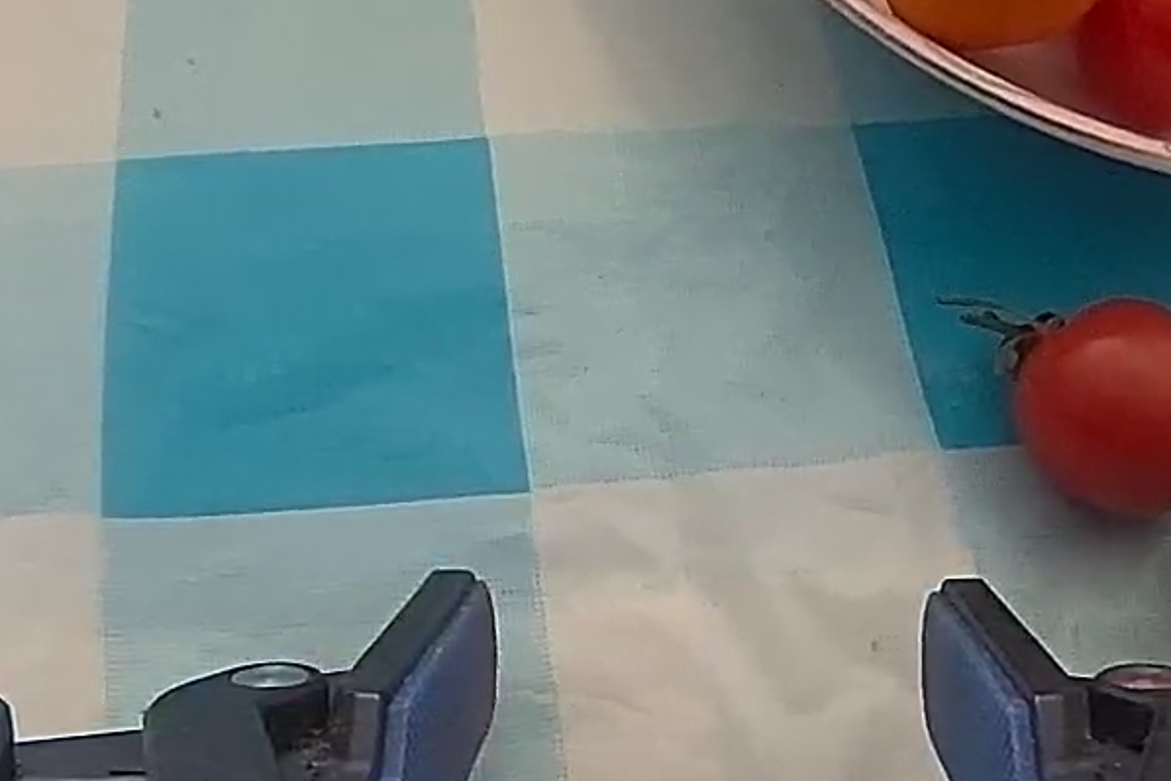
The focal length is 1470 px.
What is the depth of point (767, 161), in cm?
22.5
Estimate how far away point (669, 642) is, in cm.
18.2
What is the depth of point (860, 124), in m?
0.231
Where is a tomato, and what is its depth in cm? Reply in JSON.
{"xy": [1120, 405], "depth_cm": 18.6}
